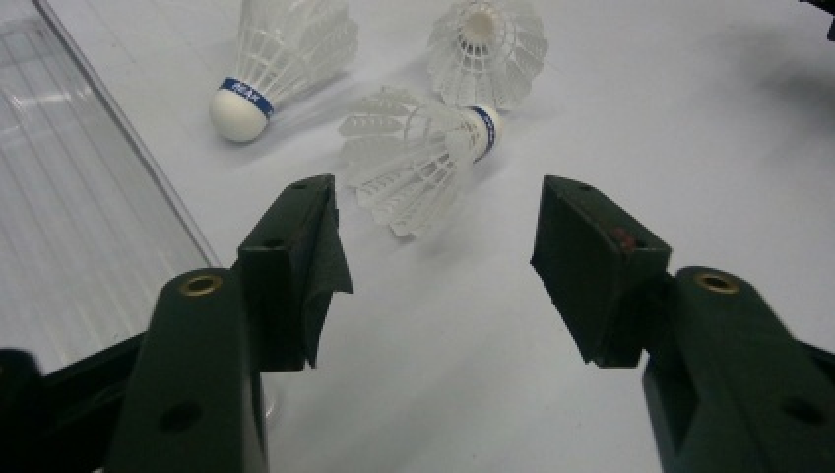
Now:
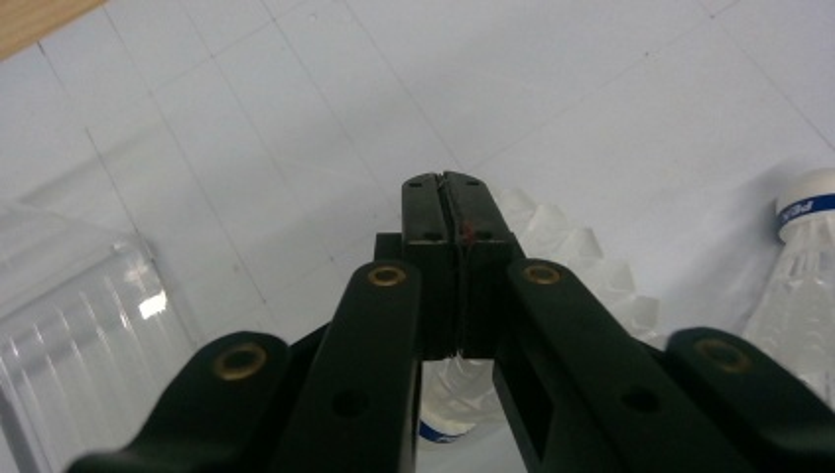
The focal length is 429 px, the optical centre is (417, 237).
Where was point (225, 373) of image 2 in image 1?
on the gripper
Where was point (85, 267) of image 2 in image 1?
out of view
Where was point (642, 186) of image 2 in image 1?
[390, 24]
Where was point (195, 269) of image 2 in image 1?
[80, 45]
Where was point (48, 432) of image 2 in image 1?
out of view
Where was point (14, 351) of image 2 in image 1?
out of view
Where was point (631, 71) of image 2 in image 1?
out of view
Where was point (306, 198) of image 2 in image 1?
[173, 18]
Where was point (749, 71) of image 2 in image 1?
out of view
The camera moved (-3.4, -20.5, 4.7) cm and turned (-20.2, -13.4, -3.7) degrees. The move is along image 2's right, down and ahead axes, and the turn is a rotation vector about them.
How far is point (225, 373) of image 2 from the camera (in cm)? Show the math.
Match in image 1: it moves with the camera, so can't triangulate
Depth by eye ≈ 5.7 cm
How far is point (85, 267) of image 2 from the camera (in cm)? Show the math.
Match in image 1: out of view, so can't triangulate
Depth by eye ≈ 16.7 cm
